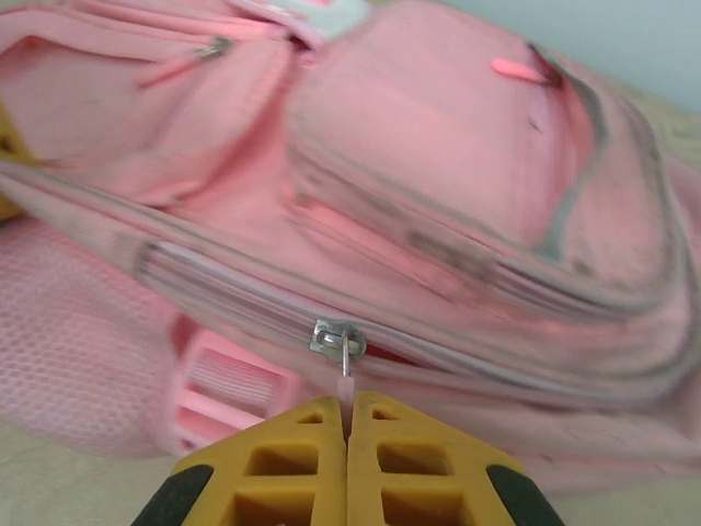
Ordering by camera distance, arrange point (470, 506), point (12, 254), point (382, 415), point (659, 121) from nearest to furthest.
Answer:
point (470, 506)
point (382, 415)
point (12, 254)
point (659, 121)

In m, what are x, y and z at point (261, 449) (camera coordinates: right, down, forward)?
(-0.015, 0.031, 0.071)

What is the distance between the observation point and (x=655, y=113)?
424 millimetres

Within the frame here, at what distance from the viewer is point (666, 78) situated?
460 millimetres

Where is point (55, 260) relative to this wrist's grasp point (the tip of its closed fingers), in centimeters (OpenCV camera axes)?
(-9.6, -3.6, 4.2)

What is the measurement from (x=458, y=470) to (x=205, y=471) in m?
0.037

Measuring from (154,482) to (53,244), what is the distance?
116mm

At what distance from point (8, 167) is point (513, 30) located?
556mm

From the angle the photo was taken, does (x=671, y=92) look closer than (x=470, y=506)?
No

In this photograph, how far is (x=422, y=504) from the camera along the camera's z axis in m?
0.060

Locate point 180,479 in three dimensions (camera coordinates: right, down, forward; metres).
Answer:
(-0.025, 0.031, 0.061)

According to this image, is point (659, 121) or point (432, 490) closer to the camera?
point (432, 490)

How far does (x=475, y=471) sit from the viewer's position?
2.46 inches

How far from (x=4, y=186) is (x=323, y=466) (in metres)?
0.126

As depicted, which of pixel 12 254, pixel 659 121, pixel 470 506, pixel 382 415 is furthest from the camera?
pixel 659 121

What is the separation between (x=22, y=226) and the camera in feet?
0.450

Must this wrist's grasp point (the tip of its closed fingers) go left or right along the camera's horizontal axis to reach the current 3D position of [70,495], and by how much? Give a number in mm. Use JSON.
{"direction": "left", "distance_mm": 122}

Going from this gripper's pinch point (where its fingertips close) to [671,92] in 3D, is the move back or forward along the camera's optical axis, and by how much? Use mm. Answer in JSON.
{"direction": "forward", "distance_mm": 372}

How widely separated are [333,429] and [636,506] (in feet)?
0.698

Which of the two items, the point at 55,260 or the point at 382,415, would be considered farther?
the point at 55,260

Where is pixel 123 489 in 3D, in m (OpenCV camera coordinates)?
(-0.100, 0.099, 0.185)

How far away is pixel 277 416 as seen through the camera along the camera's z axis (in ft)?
0.265

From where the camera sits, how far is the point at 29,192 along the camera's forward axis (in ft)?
0.398

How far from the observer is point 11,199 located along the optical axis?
0.126 meters

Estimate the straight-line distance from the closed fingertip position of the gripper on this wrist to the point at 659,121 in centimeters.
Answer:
47.3

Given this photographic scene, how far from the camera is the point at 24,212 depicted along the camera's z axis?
134mm
